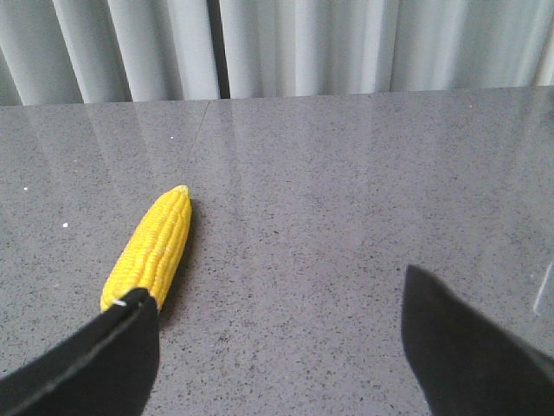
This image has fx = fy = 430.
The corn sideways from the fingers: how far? 0.107 m left
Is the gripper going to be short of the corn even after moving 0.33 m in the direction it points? No
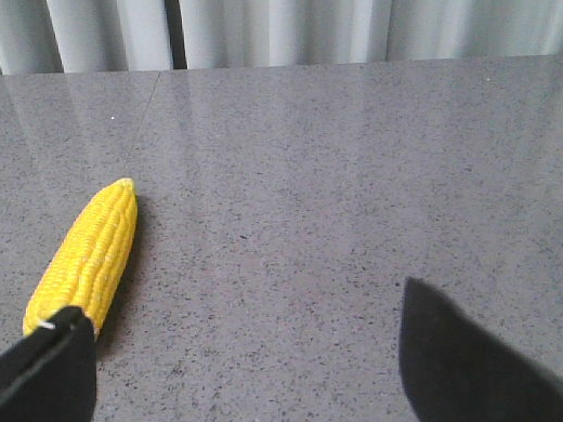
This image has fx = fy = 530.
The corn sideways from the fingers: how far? 0.106 m left
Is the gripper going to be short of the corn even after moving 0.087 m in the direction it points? Yes
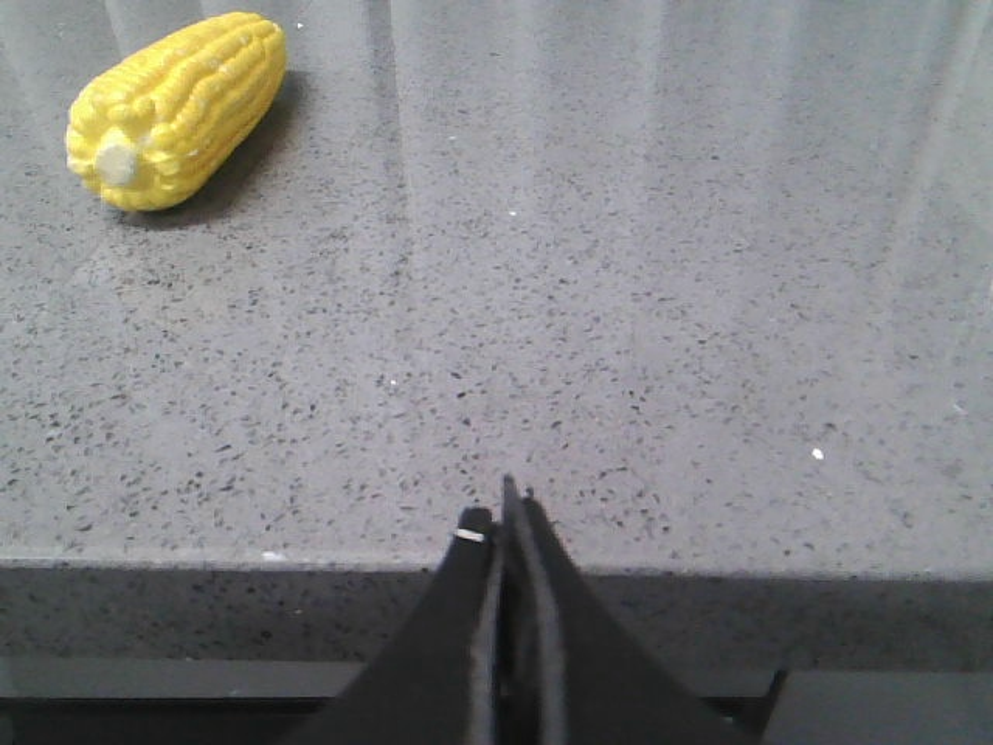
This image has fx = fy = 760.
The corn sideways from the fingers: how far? 0.119 m left
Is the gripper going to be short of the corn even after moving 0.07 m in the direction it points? Yes
